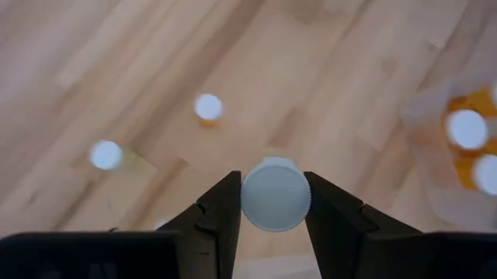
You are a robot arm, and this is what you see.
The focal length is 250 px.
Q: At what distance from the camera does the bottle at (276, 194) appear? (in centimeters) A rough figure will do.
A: 9
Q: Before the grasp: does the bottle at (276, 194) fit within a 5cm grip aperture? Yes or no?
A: Yes.
